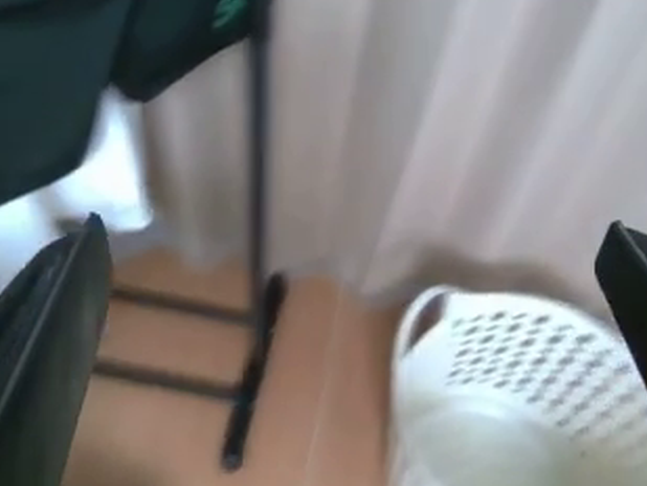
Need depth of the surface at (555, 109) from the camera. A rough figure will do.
Depth: 0.9 metres.

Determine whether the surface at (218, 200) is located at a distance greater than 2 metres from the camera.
nope

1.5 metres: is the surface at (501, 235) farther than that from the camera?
nope

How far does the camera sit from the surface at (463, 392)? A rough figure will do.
The camera is 1.2 metres from the surface at (463, 392).

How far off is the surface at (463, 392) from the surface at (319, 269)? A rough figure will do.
Looks like 0.4 metres.

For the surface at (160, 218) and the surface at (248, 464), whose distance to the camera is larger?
The surface at (160, 218), it's more distant.

